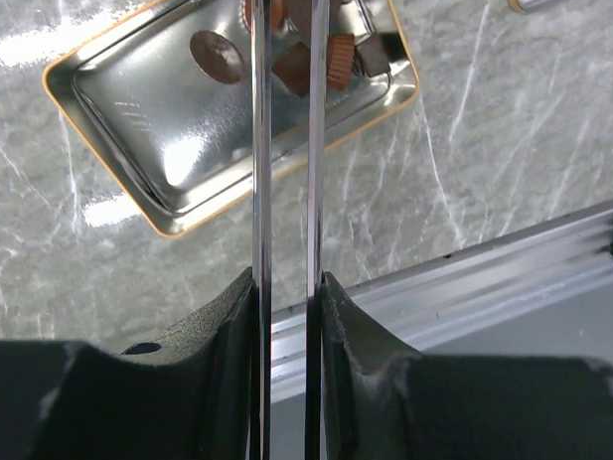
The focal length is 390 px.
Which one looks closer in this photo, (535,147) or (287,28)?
(287,28)

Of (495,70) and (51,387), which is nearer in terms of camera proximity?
(51,387)

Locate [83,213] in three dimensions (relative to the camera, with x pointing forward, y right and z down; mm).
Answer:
(276, -159, -12)

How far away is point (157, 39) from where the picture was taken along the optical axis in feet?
0.801

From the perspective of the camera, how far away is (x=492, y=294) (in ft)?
1.270

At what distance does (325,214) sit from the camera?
31.6 centimetres

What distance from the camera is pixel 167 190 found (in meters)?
0.280

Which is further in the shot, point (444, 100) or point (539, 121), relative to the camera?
point (539, 121)

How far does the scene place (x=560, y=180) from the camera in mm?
354

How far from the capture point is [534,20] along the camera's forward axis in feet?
0.960

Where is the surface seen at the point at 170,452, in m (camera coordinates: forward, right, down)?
(0.059, -0.021, 0.034)

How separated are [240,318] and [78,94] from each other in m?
0.220

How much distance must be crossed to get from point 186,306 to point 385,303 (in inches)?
7.03

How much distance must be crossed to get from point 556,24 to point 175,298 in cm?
37.0

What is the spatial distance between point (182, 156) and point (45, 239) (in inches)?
4.59

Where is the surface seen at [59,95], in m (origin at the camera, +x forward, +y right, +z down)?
(0.210, -0.135, -0.073)

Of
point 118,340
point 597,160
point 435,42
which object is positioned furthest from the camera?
point 597,160

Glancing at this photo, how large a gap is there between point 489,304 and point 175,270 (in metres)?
0.304

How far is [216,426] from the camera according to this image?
0.242ft

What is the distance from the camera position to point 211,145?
0.904 ft

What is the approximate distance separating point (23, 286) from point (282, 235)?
0.198 metres

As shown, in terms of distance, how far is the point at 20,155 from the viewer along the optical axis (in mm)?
254

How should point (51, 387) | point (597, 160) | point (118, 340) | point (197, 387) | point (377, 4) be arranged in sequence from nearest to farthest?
point (51, 387), point (197, 387), point (377, 4), point (118, 340), point (597, 160)
